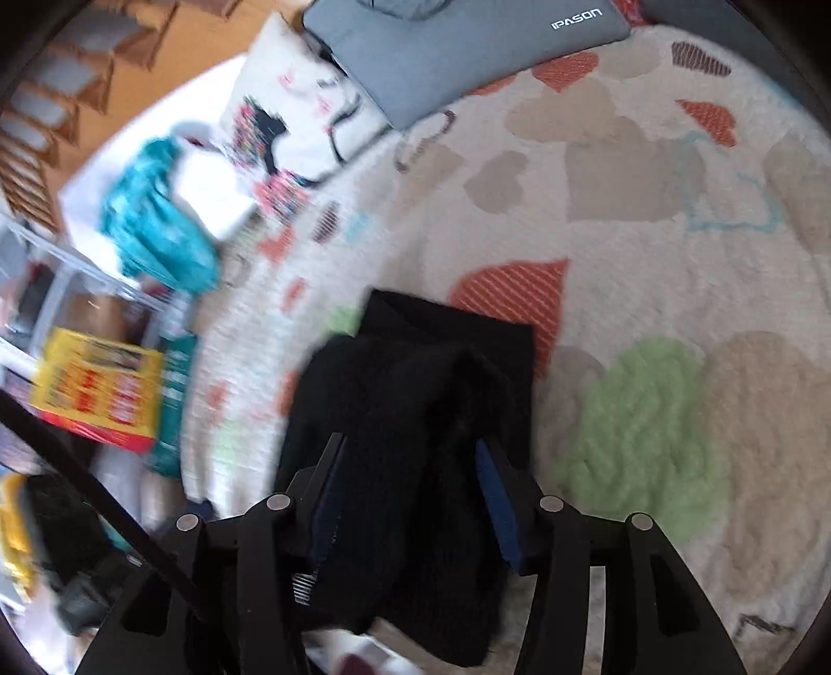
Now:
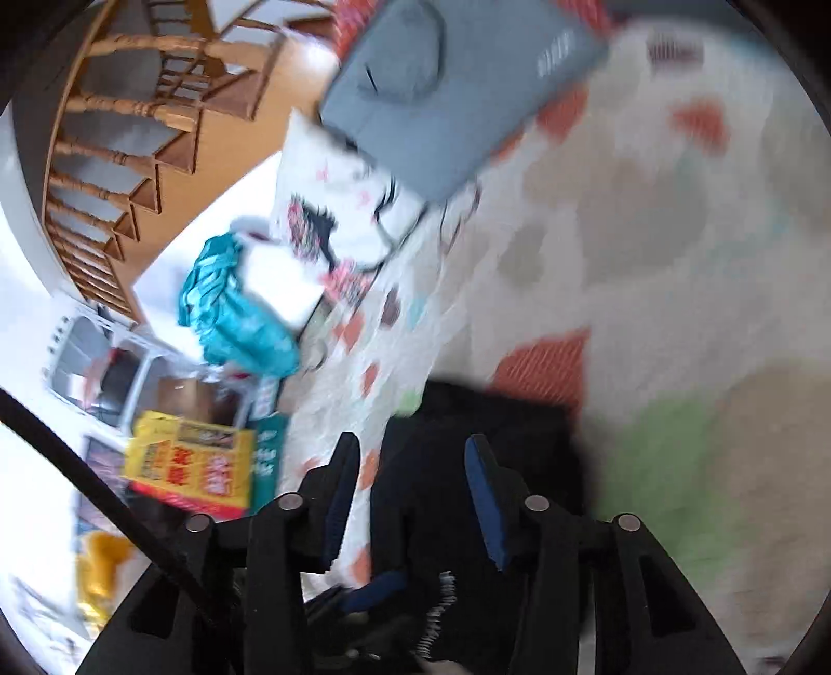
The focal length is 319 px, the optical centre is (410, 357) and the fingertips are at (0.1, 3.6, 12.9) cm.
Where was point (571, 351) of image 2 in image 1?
[544, 281]
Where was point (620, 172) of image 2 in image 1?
[619, 129]
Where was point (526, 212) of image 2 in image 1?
[506, 142]
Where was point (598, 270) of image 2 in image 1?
[582, 210]
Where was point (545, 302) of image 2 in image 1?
[517, 230]
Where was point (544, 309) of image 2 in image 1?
[515, 236]
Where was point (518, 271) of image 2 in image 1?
[489, 197]
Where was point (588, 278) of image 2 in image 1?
[570, 215]
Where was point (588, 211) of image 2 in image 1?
[578, 155]
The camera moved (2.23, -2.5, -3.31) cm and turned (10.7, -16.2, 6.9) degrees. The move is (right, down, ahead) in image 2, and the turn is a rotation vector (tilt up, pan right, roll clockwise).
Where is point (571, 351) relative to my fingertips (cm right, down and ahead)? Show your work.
Match in image 1: (544, 281)
Lens distortion: small
With the camera's turn undone = (544, 281) rotated by (-10.7, 16.2, -6.9) degrees = (652, 311)
Disparity in x = 652 - 571 = 81 px
Pixels from centre = 652 - 410 = 242 px
Depth = (focal length * move right - pixels from centre * move ahead) / disparity = (319 * 2.23 - 242 * (-3.31)) / 81 = (711.37 - (-801.02)) / 81 = 1512.39 / 81 = 18.7 cm
Right of the camera ~ 10.4 cm
Down from the camera ~ -0.4 cm
From the fingertips = (right, down, depth) - fingertips = (10.4, -0.4, 18.7) - (0.1, 3.6, 12.9) = (10.3, -4.0, 5.8) cm
Would the fingertips close on that exact spot? no
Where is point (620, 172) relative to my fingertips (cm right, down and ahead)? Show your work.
Match in image 1: (619, 129)
Lens distortion: too large to triangulate
Depth by eye ~ 18.3 cm
Right of the camera ~ 16.9 cm
Down from the camera ~ -14.9 cm
From the fingertips = (right, down, depth) - fingertips = (16.9, -14.9, 18.3) - (0.1, 3.6, 12.9) = (16.8, -18.5, 5.4) cm
Would the fingertips close on that exact spot? no
